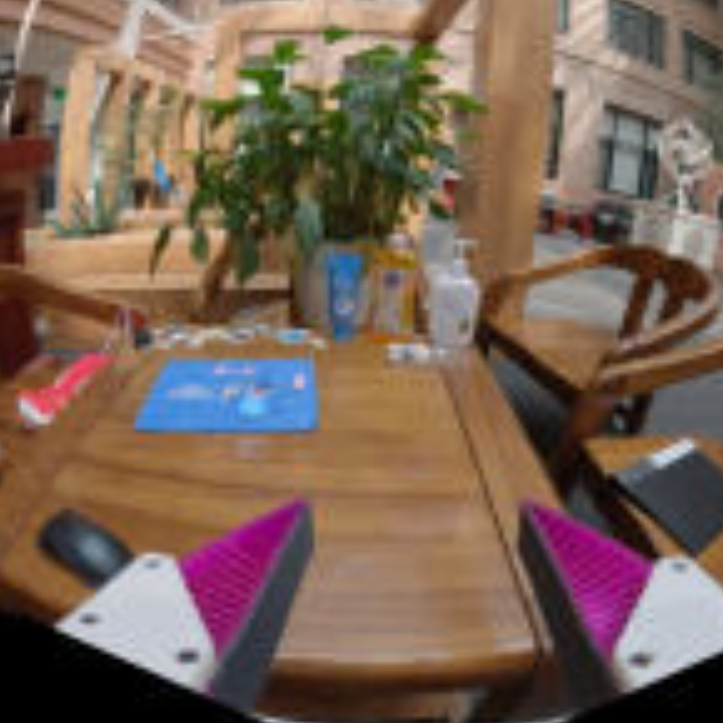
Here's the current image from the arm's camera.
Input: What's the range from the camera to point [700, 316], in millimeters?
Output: 926
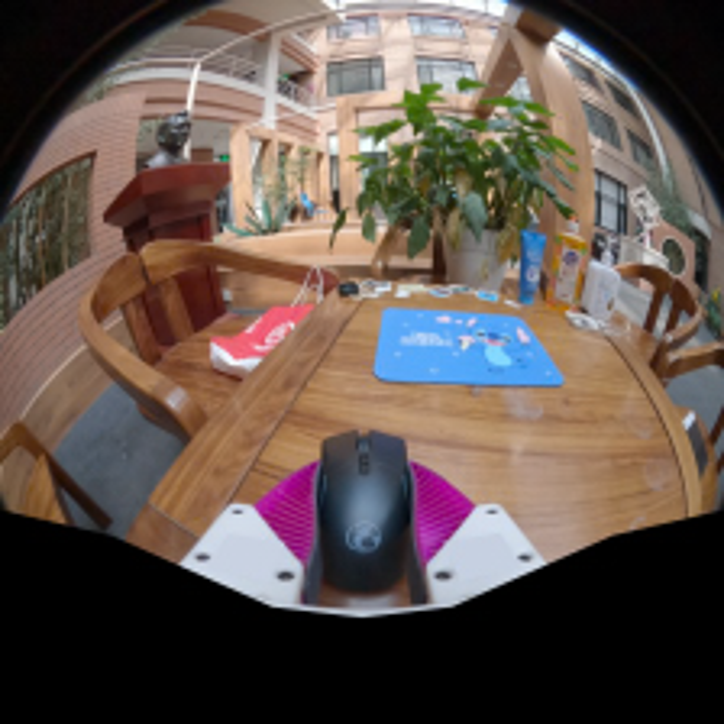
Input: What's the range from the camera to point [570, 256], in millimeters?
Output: 437
